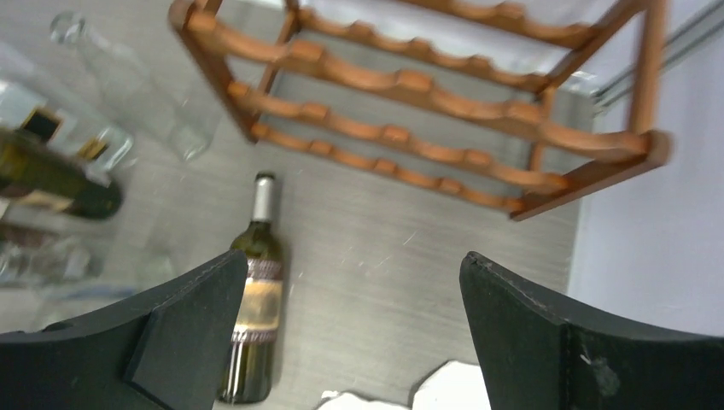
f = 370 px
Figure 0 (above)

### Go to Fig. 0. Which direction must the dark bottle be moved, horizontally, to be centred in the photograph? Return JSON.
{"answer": "right"}

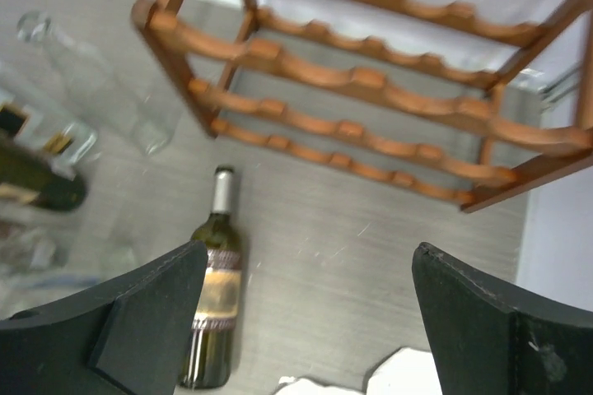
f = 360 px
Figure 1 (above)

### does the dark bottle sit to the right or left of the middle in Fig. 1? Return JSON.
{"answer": "left"}

